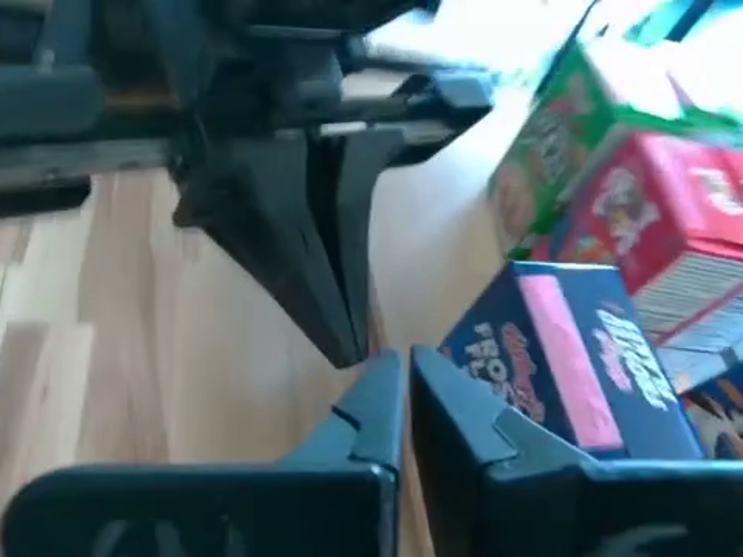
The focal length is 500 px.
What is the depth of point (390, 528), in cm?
3.7
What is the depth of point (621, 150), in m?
0.24
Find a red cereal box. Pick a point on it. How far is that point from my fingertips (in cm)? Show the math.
Where the fingertips would meet: pixel (411, 363), depth: about 10.9 cm
Red cereal box: pixel (660, 217), depth: about 21.1 cm
Forward = object depth - fingertip depth = 21.1 - 10.9 = 10.2 cm
Right of the fingertips: about 11.5 cm
Down from the fingertips: about -4.4 cm
Total distance = sqrt(forward^2 + right^2 + down^2) = sqrt(10.2^2 + 11.5^2 + (-4.4)^2) = 16.0 cm
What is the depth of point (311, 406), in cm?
29.1
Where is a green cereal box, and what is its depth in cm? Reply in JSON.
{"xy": [609, 98], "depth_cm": 24.8}
